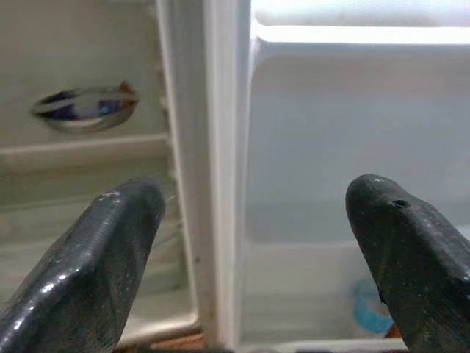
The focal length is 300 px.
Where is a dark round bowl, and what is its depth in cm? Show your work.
Pixel: (84, 110)
Edge pixels: (37, 117), (138, 102)
Span in pixels = √((138 - 37)² + (117 - 102)²) = 102 px
True span ≈ 15.4 cm
Distance from the camera = focal length × true span / span in pixels = 300 × 15.4 / 102 = 45.3 cm
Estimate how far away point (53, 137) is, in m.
0.44
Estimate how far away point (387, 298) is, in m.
0.08
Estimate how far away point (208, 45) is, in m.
0.25
